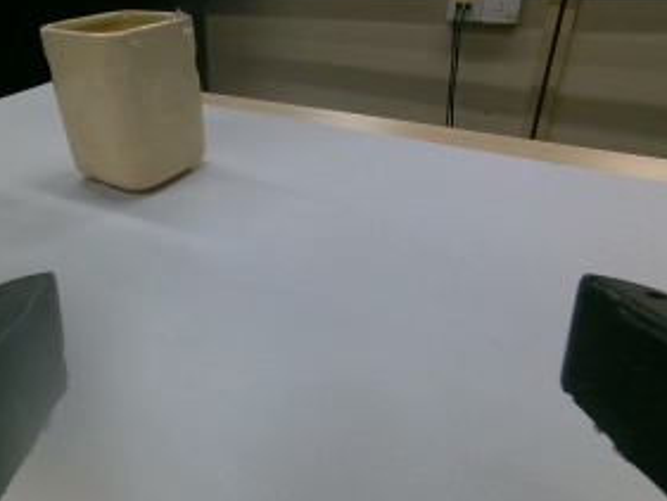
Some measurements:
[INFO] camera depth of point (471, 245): 11.9 inches
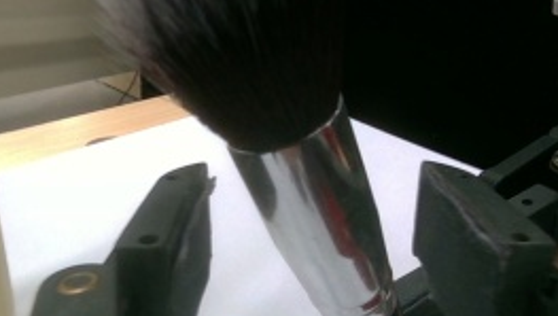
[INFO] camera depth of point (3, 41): 53.9 inches
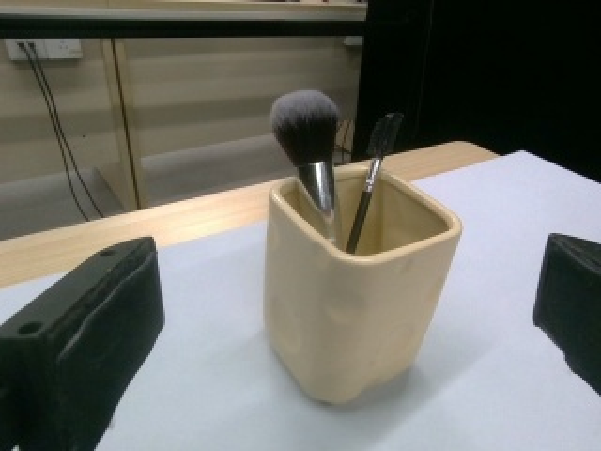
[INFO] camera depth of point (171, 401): 8.9 inches
